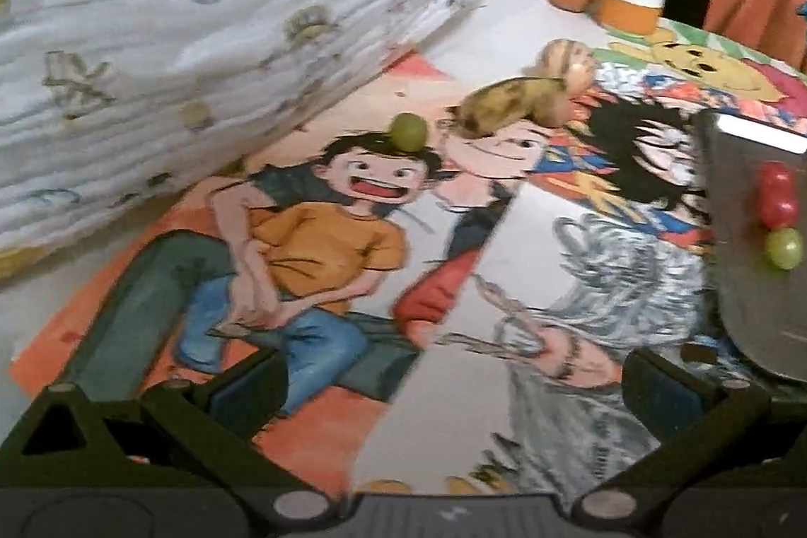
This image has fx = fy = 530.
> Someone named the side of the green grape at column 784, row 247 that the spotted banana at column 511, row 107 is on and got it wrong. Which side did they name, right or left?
right
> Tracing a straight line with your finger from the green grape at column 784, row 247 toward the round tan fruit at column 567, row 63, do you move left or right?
left
